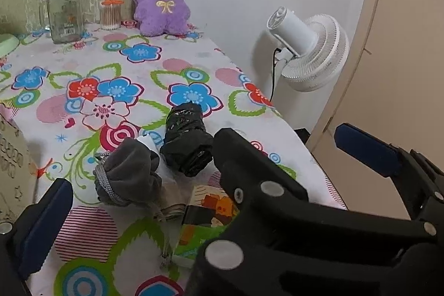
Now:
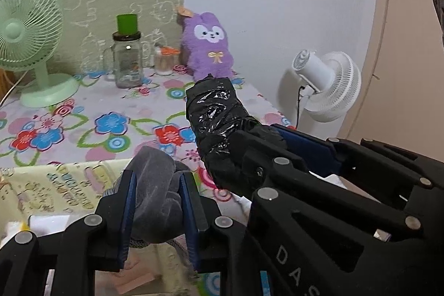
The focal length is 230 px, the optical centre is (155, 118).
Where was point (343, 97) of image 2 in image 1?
[326, 63]
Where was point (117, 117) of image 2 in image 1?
[38, 71]
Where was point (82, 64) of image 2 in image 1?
[28, 23]
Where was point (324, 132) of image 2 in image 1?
[310, 106]
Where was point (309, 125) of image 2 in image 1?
[291, 95]
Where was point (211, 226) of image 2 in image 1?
on the gripper
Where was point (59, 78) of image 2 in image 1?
[0, 38]
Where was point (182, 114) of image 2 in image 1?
[109, 66]
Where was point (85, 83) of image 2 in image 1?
[25, 41]
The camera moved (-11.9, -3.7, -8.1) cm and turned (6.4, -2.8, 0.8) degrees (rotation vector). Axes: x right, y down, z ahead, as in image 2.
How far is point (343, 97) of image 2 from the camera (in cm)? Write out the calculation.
In image 1: (326, 63)
Lens distortion: too large to triangulate
Estimated depth ≈ 57.0 cm
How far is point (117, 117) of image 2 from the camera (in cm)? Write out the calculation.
In image 1: (38, 71)
Lens distortion: too large to triangulate
Estimated depth ≈ 48.3 cm
